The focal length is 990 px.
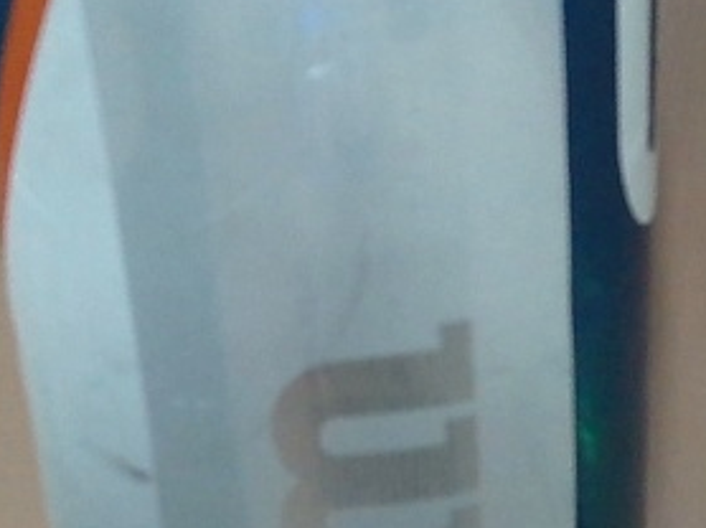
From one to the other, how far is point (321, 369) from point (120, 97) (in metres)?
0.028

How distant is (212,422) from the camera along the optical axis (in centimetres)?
8.9

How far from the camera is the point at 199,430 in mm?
89

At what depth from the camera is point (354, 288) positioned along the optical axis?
0.084 meters

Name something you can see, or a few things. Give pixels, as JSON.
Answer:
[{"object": "clear ball can", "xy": [321, 257]}]

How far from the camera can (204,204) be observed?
83mm

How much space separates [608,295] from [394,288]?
2.0 centimetres

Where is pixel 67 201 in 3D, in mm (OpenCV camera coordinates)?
(-24, -5, 86)

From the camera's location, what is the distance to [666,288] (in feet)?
0.693

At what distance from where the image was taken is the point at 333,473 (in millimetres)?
89

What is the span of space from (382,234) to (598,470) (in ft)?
0.103

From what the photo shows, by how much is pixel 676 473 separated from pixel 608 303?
143 millimetres

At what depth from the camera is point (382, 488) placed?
8.9 centimetres

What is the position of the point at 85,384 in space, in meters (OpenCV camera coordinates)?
(-0.024, 0.011, 0.091)

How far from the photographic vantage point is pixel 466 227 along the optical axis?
3.30 inches
